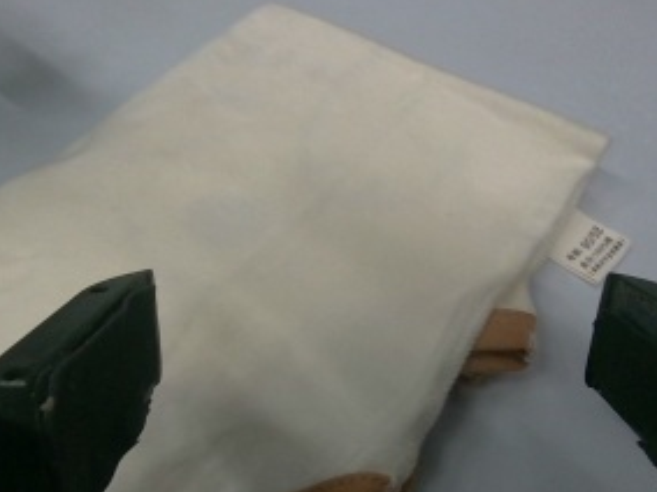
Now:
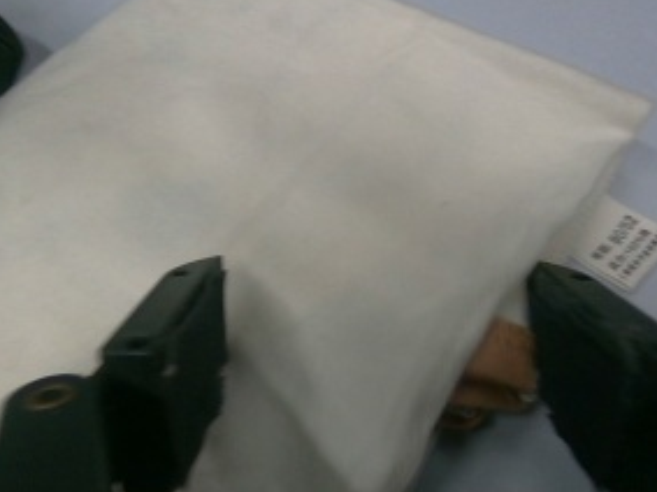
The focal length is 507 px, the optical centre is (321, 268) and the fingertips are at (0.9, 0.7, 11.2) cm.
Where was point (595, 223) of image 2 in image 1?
[569, 232]
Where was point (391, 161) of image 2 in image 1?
[406, 182]
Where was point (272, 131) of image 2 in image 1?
[310, 158]
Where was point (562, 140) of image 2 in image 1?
[541, 168]
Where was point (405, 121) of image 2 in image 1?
[416, 152]
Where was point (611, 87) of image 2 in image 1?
[578, 126]
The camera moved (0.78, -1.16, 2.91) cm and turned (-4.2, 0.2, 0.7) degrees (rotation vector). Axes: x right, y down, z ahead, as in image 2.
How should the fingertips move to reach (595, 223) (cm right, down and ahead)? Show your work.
In image 1: (569, 232)
Lens distortion: small
Without the rotation = (569, 232) rotated by (4.2, -0.2, -0.7) degrees = (568, 191)
Disparity in y = 191 - 223 = -32 px
Pixels from centre = 191 - 268 = -77 px
Depth = (focal length * move down - pixels from centre * move ahead) / disparity = (507 * (-1.16) - (-77) * 2.91) / (-32) = (-588.12 - (-224.07)) / (-32) = -364.05 / (-32) = 11.4 cm
Right of the camera = (x - centre x) * depth / focal length = (595 - 321) * 11.4 / 507 = 6.2 cm
Down from the camera = (y - centre y) * depth / focal length = (223 - 268) * 11.4 / 507 = -1.0 cm
From the fingertips = (right, down, depth) - fingertips = (6.2, -1.0, 11.4) - (0.9, 0.7, 11.2) = (5.3, -1.7, 0.2) cm
Is that point where the fingertips would close? no
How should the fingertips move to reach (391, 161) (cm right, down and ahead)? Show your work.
In image 1: (406, 182)
Lens distortion: small
Without the rotation = (406, 182) rotated by (4.2, -0.2, -0.7) degrees = (404, 142)
Disparity in y = 142 - 161 = -19 px
Pixels from centre = 142 - 268 = -126 px
Depth = (focal length * move down - pixels from centre * move ahead) / disparity = (507 * (-1.16) - (-126) * 2.91) / (-19) = (-588.12 - (-366.66)) / (-19) = -221.46 / (-19) = 11.7 cm
Right of the camera = (x - centre x) * depth / focal length = (391 - 321) * 11.7 / 507 = 1.6 cm
Down from the camera = (y - centre y) * depth / focal length = (161 - 268) * 11.7 / 507 = -2.5 cm
From the fingertips = (right, down, depth) - fingertips = (1.6, -2.5, 11.7) - (0.9, 0.7, 11.2) = (0.7, -3.2, 0.5) cm
Is that point where the fingertips would close? no
